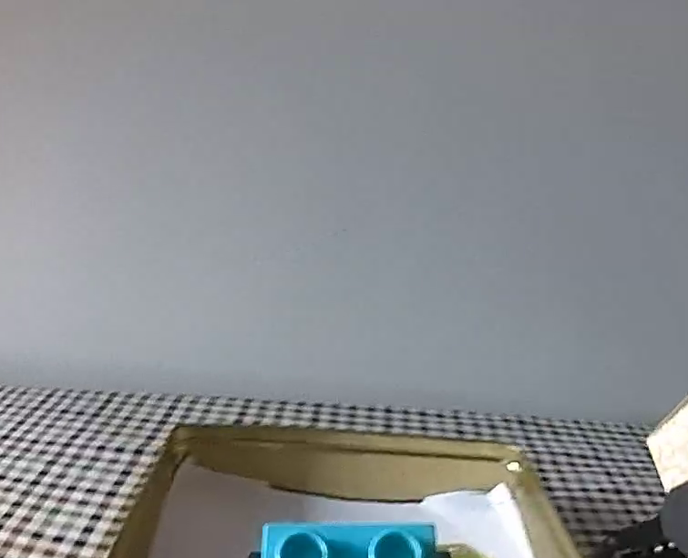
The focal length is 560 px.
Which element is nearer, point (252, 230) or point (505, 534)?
point (505, 534)

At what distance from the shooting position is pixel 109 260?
1.387 ft

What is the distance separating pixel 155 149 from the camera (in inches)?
15.97

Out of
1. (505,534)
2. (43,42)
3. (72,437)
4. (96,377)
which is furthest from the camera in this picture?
(96,377)

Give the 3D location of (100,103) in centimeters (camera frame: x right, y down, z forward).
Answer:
(-18.5, -14.8, 39.6)

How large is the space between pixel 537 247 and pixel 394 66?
175mm

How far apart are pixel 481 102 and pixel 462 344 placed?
0.631 feet

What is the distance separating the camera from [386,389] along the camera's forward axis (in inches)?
17.60

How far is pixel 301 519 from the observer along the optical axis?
0.898 ft

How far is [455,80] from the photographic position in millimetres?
396

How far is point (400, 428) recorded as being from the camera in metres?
0.404

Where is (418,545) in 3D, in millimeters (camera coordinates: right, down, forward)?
(14, 48, 92)

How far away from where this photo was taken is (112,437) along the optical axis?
354mm

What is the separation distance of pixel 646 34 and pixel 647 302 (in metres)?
0.232

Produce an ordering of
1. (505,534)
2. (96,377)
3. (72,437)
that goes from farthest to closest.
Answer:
(96,377) > (72,437) > (505,534)

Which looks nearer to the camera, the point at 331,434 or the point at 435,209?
the point at 331,434

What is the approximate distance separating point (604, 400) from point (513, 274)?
0.146 metres

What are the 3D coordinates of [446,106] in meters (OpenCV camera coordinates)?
(0.074, -0.132, 0.400)

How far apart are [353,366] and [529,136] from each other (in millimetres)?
230

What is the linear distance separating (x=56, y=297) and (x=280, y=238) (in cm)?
19.5

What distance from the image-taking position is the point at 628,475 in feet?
1.171

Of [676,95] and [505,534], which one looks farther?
[676,95]

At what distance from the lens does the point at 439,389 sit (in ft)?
1.467
